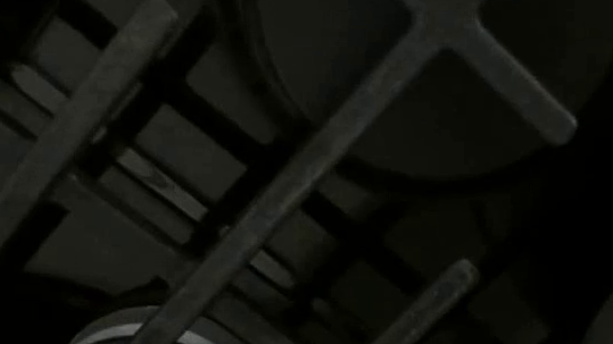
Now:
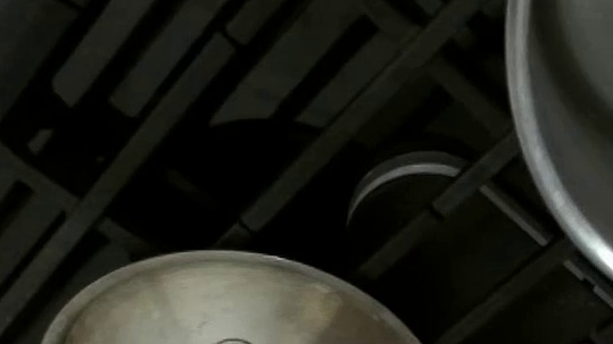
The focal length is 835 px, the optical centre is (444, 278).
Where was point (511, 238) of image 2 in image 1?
out of view
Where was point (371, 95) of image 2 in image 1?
out of view
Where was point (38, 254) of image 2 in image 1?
out of view
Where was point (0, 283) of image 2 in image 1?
out of view
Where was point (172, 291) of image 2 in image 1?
out of view
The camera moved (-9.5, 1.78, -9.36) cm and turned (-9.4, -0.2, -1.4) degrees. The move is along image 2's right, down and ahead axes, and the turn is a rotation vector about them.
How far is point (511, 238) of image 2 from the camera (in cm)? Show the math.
In image 1: out of view, so can't triangulate
Estimated depth ≈ 37.7 cm
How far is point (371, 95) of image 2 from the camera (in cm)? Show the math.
In image 1: out of view, so can't triangulate
Estimated depth ≈ 31.2 cm
